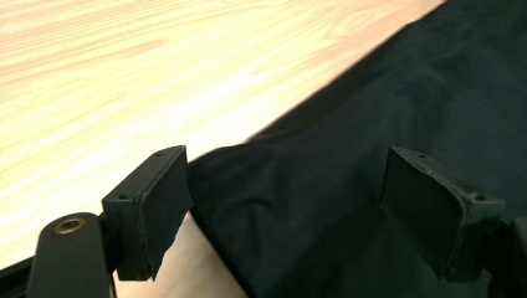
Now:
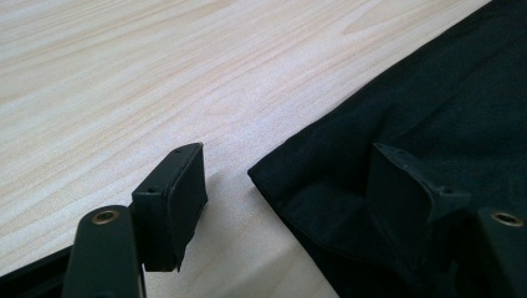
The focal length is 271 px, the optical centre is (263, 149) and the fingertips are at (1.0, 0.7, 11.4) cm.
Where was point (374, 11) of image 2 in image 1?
[277, 58]
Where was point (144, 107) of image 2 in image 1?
[80, 131]
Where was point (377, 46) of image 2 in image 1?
[278, 84]
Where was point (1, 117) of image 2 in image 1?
out of view
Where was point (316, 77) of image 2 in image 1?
[228, 108]
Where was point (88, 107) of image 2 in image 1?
[26, 130]
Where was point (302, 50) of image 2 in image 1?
[219, 86]
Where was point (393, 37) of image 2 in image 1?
[290, 78]
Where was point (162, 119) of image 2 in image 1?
[96, 142]
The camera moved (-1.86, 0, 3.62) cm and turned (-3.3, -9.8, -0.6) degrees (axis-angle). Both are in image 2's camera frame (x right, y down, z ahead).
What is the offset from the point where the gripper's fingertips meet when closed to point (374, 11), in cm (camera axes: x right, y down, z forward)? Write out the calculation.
Same point in image 1: (277, 58)
Lens distortion: small
Corrected for the turn = (277, 58) rotated by (3.3, 9.8, 0.6) degrees = (326, 38)
Disparity in x = 326 - 374 = -48 px
Pixels from centre = 326 - 263 = 63 px
Depth = (focal length * move right - pixels from centre * move ahead) / disparity = (271 * (-1.86) - 63 * 3.62) / (-48) = (-504.06 - 228.06) / (-48) = -732.12 / (-48) = 15.3 cm
Right of the camera = (x - centre x) * depth / focal length = (374 - 263) * 15.3 / 271 = 6.3 cm
Down from the camera = (y - centre y) * depth / focal length = (11 - 149) * 15.3 / 271 = -7.8 cm
Offset = (right, down, depth) - fingertips = (6.3, -7.8, 15.3) - (1.0, 0.7, 11.4) = (5.3, -8.5, 3.9) cm
If I closed now, would that point be between the fingertips? no
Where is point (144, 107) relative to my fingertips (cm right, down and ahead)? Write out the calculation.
Same point in image 1: (80, 131)
Lens distortion: small
Corrected for the turn = (80, 131) rotated by (3.3, 9.8, 0.6) degrees = (141, 116)
Disparity in y = 116 - 107 = 9 px, too small to triangulate
Depth: about 12.7 cm
Right of the camera = (x - centre x) * depth / focal length = (144 - 263) * 12.7 / 271 = -5.6 cm
Down from the camera = (y - centre y) * depth / focal length = (107 - 149) * 12.7 / 271 = -2.0 cm
Offset = (right, down, depth) - fingertips = (-5.6, -2.0, 12.7) - (1.0, 0.7, 11.4) = (-6.6, -2.7, 1.3) cm
If I closed now, would that point be between the fingertips? no
